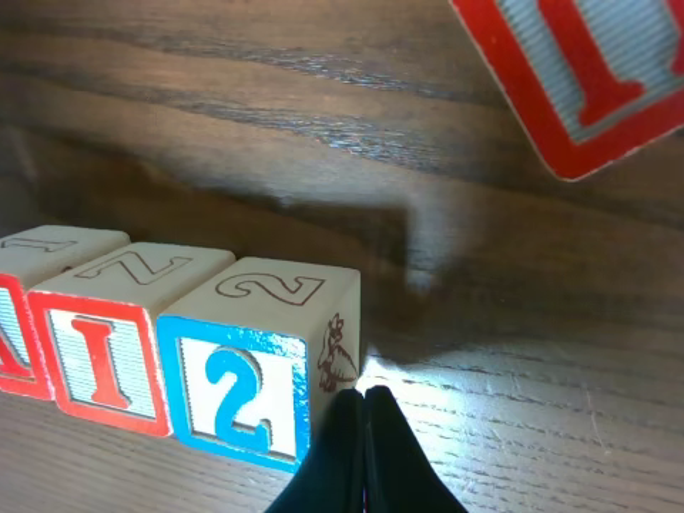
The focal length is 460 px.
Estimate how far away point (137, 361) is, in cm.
8.5
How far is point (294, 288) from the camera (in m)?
0.090
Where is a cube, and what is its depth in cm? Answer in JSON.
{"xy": [258, 334], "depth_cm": 7.5}
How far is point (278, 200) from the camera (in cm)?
10.0
